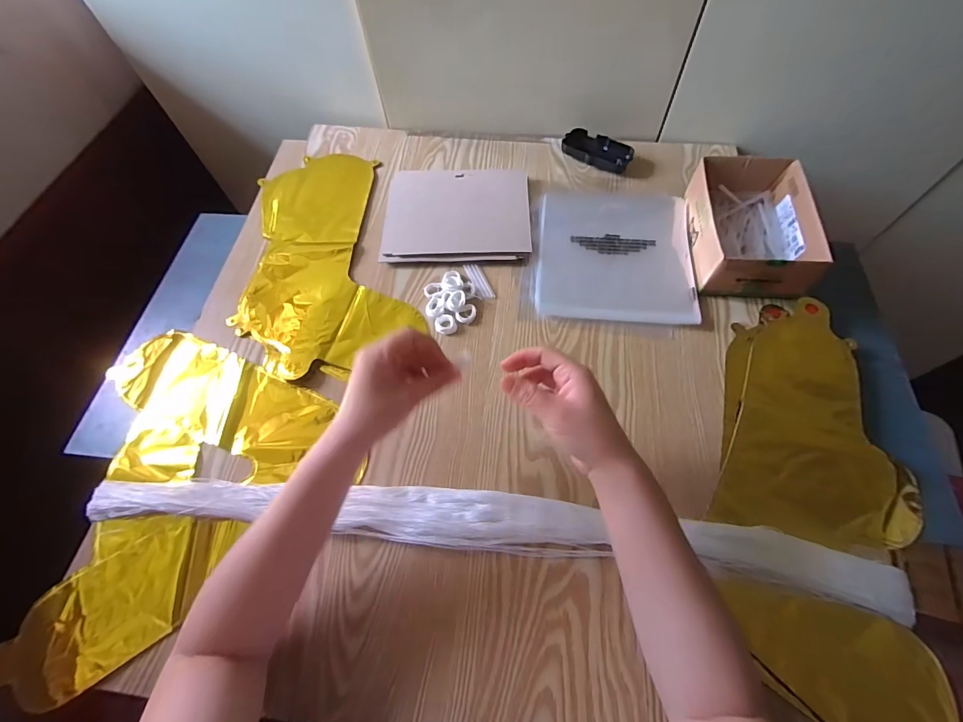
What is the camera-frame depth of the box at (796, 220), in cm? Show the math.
Edges: (687, 228), (824, 229)
True size parallel to the image plane ~ 18.0 cm
Size in pixels = sqrt((824 - 687)**2 + (229 - 228)**2) = 137 px
Focal length ~ 410 px
Depth = focal length * true size / size in pixels = 410 * 18.0 / 137 = 53.9 cm
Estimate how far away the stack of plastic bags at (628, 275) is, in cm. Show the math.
Edges: (535, 268), (692, 267)
True size parallel to the image plane ~ 21.8 cm
Size in pixels = sqrt((692 - 535)**2 + (268 - 267)**2) = 157 px
Depth = focal length * true size / size in pixels = 410 * 21.8 / 157 = 56.9 cm
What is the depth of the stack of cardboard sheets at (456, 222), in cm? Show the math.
Edges: (384, 217), (529, 213)
True size parallel to the image plane ~ 21.4 cm
Size in pixels = sqrt((529 - 384)**2 + (217 - 213)**2) = 145 px
Depth = focal length * true size / size in pixels = 410 * 21.4 / 145 = 60.5 cm
